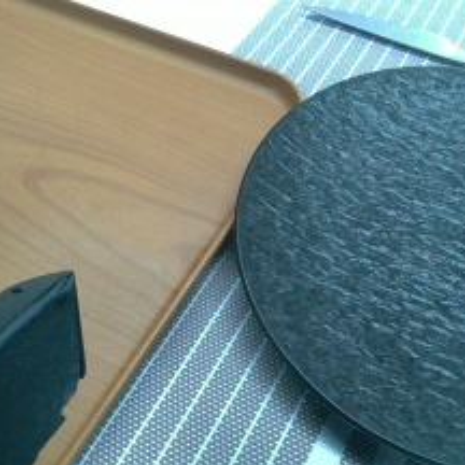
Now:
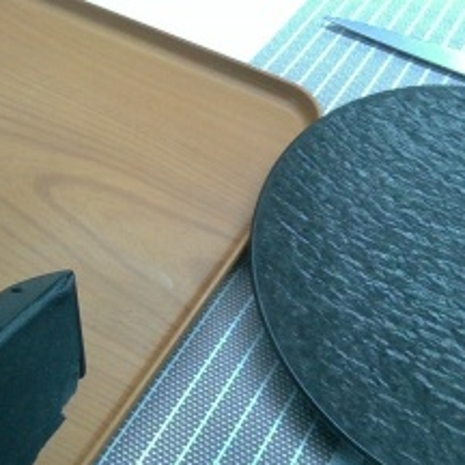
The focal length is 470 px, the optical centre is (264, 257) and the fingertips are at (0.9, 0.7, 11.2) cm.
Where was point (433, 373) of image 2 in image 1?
[418, 343]
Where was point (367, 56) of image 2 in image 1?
[347, 43]
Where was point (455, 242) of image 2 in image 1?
[437, 217]
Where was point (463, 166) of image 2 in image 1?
[444, 145]
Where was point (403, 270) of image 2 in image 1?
[387, 246]
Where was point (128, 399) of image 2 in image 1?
[119, 381]
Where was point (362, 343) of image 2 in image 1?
[348, 317]
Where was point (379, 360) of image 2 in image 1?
[365, 333]
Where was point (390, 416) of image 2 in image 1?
[376, 385]
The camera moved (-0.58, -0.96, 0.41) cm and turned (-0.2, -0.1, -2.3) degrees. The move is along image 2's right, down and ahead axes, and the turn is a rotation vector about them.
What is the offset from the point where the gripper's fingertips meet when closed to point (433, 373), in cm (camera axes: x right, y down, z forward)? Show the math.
In image 1: (418, 343)
Lens distortion: small
With the camera's turn undone = (418, 343) rotated by (0.2, 0.1, 2.3) degrees = (415, 347)
Parallax in y = 347 - 373 = -26 px
Pixels from centre = 347 - 257 = 90 px
Depth = (focal length * move down - pixels from centre * move ahead) / parallax = (470 * (-0.96) - 90 * 0.41) / (-26) = (-451.2 - 36.9) / (-26) = -488.1 / (-26) = 18.8 cm
Right of the camera = (x - centre x) * depth / focal length = (433 - 264) * 18.8 / 470 = 6.8 cm
Down from the camera = (y - centre y) * depth / focal length = (373 - 257) * 18.8 / 470 = 4.6 cm
Offset = (right, down, depth) - fingertips = (6.8, 4.6, 18.8) - (0.9, 0.7, 11.2) = (5.9, 3.9, 7.6) cm
Between the fingers? no
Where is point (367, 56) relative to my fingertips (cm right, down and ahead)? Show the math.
In image 1: (347, 43)
Lens distortion: small
With the camera's turn undone = (347, 43) rotated by (0.2, 0.1, 2.3) degrees = (357, 44)
Parallax in y = 44 - 56 = -12 px
Pixels from centre = 44 - 257 = -213 px
Depth = (focal length * move down - pixels from centre * move ahead) / parallax = (470 * (-0.96) - (-213) * 0.41) / (-12) = (-451.2 - (-87.33)) / (-12) = -363.87 / (-12) = 30.3 cm
Right of the camera ~ 6.7 cm
Down from the camera ~ -13.1 cm
Offset = (right, down, depth) - fingertips = (6.7, -13.1, 30.3) - (0.9, 0.7, 11.2) = (5.8, -13.8, 19.1) cm
Between the fingers? no
